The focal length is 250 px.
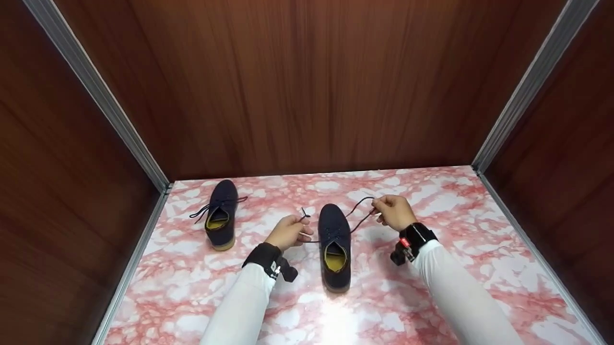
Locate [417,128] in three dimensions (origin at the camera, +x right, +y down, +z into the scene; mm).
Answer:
(380, -153, 835)

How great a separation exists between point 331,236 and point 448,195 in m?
0.458

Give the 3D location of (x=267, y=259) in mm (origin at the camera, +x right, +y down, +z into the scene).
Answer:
(-73, 177, 529)

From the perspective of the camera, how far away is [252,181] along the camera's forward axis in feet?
3.062

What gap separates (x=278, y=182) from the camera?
91.9cm

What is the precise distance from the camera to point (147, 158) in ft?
2.864

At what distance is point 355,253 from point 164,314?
1.695 ft

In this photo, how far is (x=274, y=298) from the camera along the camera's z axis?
2.105 feet

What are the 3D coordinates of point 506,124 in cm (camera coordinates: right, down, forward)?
(65.9, -16.1, 81.5)

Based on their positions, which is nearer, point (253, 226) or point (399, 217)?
point (399, 217)

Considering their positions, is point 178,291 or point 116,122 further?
point 116,122

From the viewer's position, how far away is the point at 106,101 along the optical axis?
0.697 meters

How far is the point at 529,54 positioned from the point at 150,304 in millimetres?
1195

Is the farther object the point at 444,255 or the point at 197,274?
the point at 197,274

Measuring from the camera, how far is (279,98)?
0.750 metres

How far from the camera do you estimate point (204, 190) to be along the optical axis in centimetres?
92.4

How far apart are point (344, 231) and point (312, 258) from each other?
4.76 inches

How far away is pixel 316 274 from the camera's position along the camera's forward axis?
68.2cm

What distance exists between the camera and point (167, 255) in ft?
2.440

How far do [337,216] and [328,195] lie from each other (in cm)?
12.6

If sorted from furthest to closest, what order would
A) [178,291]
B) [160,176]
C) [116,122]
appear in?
[160,176] → [116,122] → [178,291]

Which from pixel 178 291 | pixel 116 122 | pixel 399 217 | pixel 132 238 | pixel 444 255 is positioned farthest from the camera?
pixel 132 238

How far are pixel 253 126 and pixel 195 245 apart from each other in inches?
16.13
